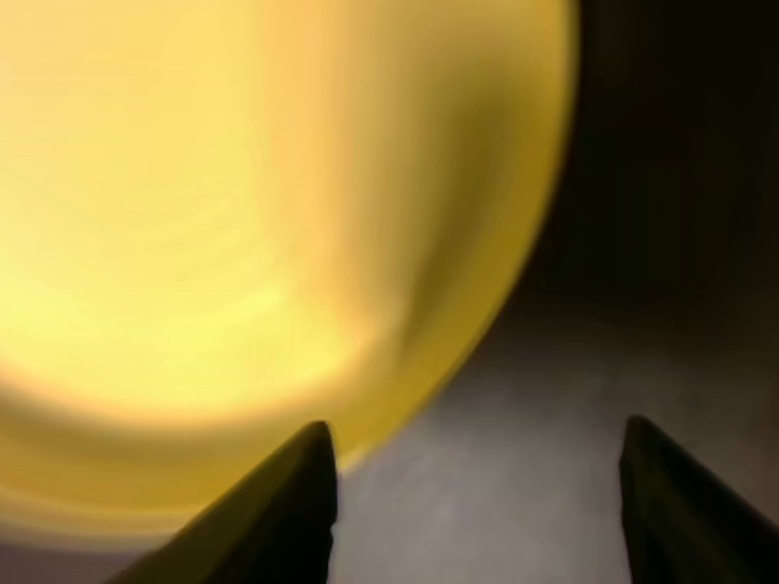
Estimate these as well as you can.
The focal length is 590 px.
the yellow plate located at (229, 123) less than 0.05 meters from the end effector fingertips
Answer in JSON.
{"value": false}

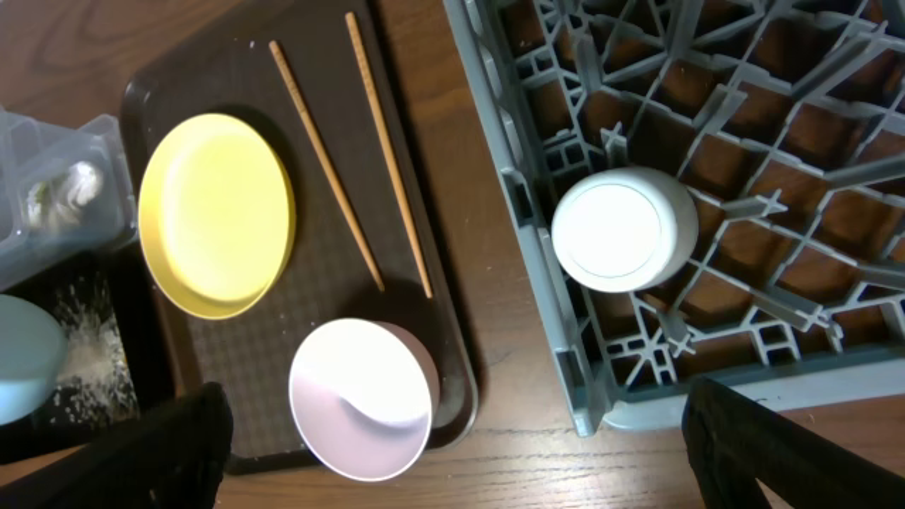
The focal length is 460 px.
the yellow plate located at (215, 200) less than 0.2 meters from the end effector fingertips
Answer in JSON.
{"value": false}

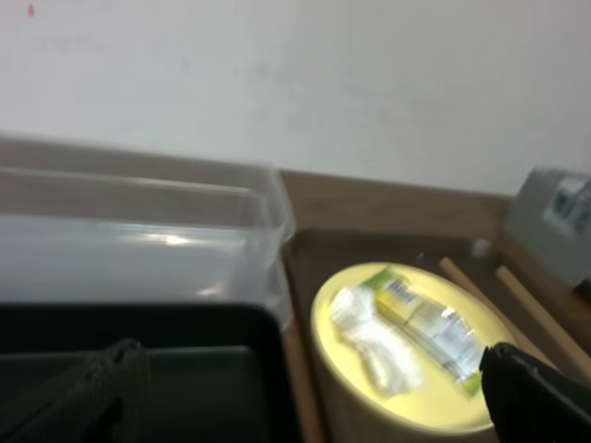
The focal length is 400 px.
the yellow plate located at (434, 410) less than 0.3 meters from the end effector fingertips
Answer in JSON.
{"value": true}

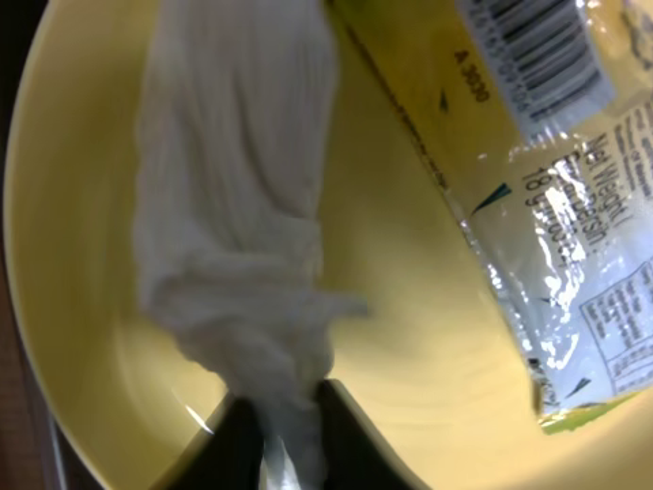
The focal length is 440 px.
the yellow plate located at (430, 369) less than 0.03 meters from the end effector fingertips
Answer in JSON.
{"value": false}

